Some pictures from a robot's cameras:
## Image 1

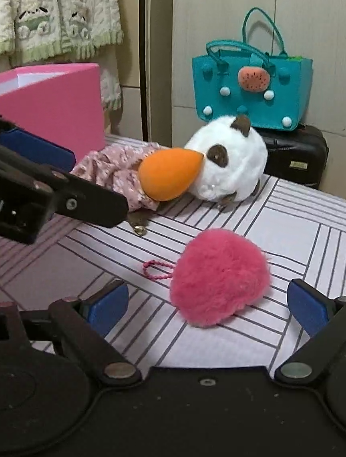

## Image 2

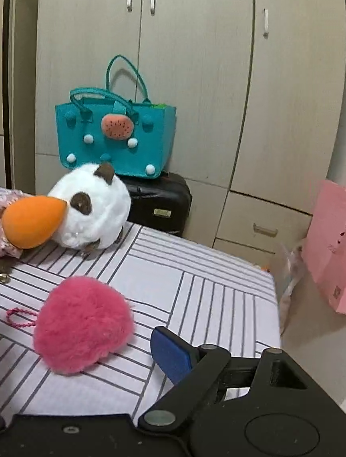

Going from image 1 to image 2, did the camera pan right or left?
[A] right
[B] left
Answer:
A
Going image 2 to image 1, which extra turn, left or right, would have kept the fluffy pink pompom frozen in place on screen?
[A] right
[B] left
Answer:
A
